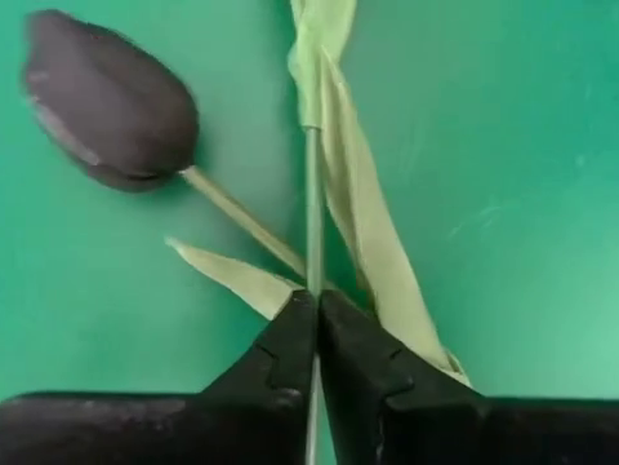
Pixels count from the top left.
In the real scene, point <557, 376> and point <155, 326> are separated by 4.9 inches, point to point.
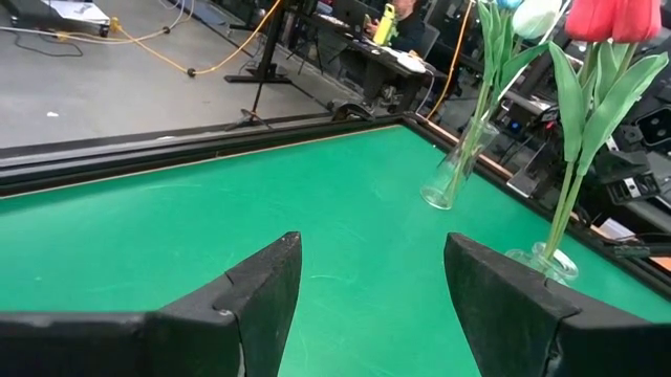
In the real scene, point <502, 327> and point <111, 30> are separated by 137.2 inches, point to point.
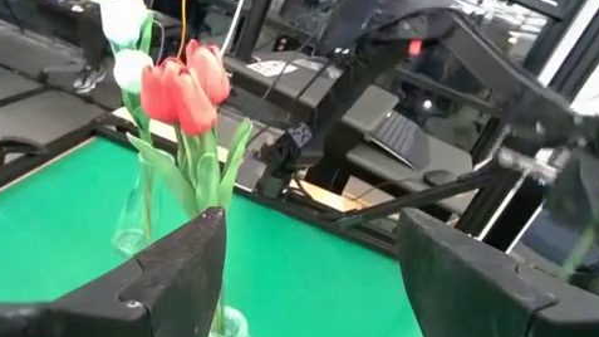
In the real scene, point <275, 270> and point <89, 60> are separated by 98.8 inches, point to point.
